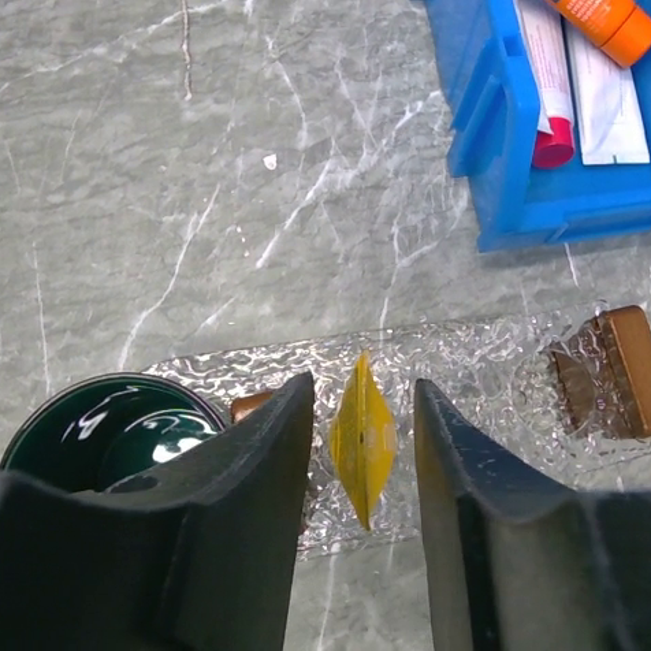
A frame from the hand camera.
Q: How far are the pincers' tips from the orange-capped tube?
A: 302 mm
Q: How far are the pincers' tips from the dark green cup?
A: 170 mm
